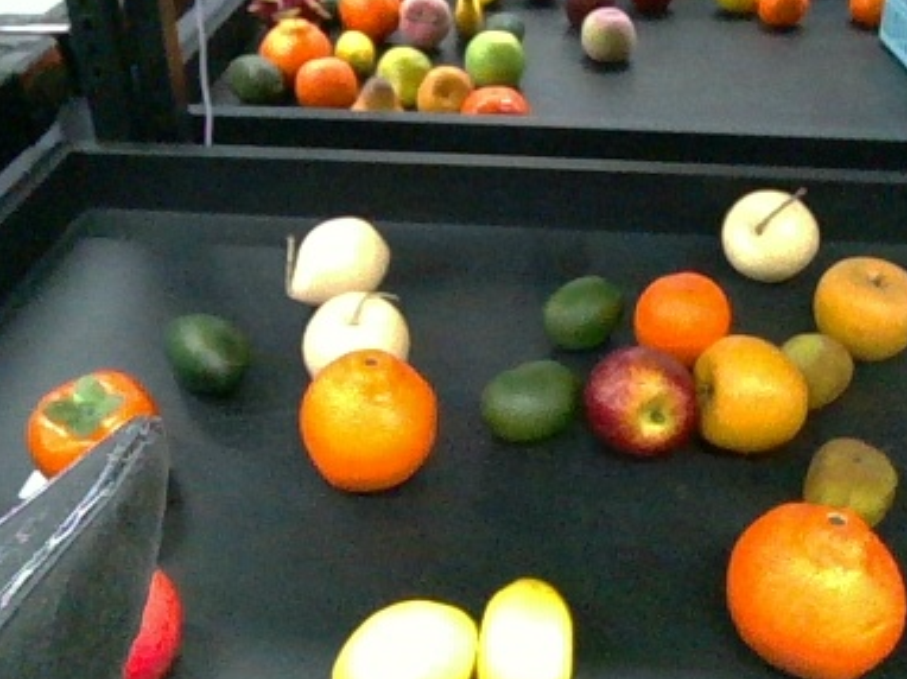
For a two-finger grasp, how wide is the red apple at (639,390)?
A. 8.1 centimeters
B. 12.3 centimeters

A

What's the length of the vector from the red apple at (639,390) to the lemon at (402,670)?
A. 26.6 centimeters
B. 44.8 centimeters

A

farther from camera: the lemon at (402,670) or the red apple at (639,390)?
A. the red apple
B. the lemon

A

